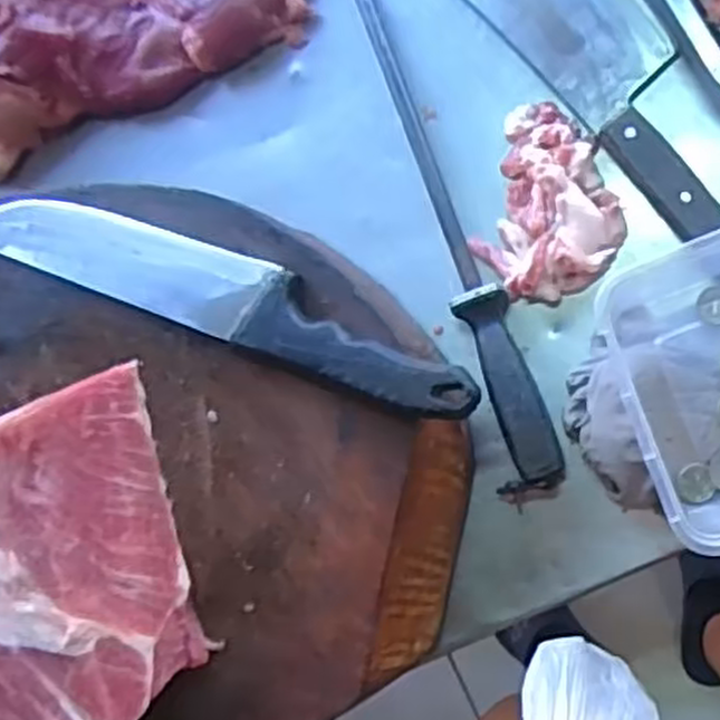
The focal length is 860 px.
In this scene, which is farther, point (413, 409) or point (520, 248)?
point (520, 248)

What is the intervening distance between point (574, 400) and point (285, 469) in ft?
0.58

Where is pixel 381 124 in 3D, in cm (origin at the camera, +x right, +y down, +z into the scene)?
(1.9, -15.5, 58.8)

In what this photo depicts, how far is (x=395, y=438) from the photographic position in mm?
482

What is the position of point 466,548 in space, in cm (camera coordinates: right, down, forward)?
(7.4, 12.7, 57.3)

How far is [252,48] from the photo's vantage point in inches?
24.24

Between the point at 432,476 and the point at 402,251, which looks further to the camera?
the point at 402,251

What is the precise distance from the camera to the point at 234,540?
0.51 m

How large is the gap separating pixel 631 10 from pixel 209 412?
0.36m

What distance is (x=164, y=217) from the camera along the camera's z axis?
0.53 metres

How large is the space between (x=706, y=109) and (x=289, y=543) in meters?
0.37

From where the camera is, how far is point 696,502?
1.589ft

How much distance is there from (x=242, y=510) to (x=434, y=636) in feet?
0.49

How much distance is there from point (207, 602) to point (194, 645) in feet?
0.08

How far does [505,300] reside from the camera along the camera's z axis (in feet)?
1.80

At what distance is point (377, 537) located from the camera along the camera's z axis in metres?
0.48

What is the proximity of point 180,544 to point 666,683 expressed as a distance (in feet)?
2.74

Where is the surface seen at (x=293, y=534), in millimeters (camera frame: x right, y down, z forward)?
(-33, 98, 502)

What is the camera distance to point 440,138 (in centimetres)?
58.0

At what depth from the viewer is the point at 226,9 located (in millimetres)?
605
